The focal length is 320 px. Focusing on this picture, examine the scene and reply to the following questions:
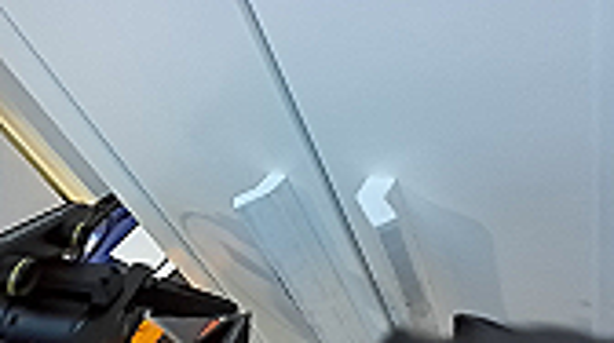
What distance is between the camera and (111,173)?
400 mm

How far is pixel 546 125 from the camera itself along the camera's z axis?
9.7 cm

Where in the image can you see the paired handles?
(312, 246)

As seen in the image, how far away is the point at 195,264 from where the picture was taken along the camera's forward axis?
0.439 meters

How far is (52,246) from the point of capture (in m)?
0.235

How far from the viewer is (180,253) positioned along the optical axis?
0.448 meters

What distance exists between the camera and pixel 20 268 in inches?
8.40

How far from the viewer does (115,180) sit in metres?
0.406
